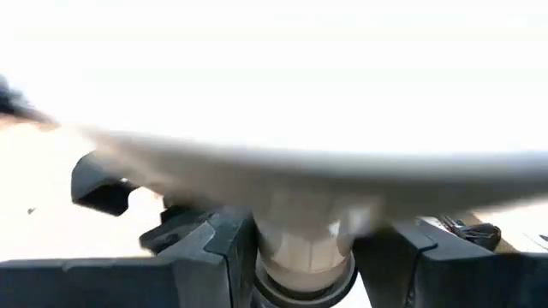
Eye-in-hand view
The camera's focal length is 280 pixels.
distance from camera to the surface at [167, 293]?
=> The surface at [167, 293] sits about 46 millimeters away.
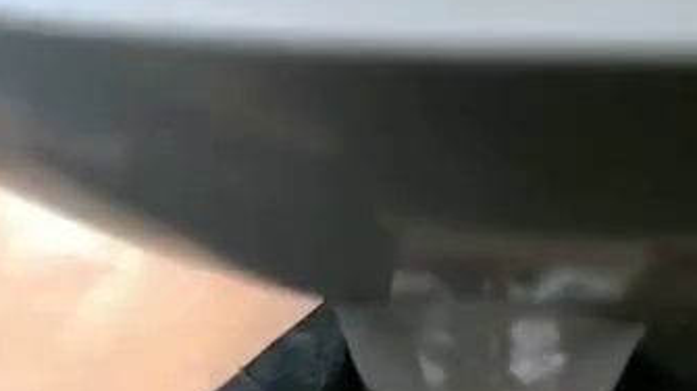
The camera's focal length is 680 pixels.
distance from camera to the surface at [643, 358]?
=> The surface at [643, 358] sits about 76 millimeters away.
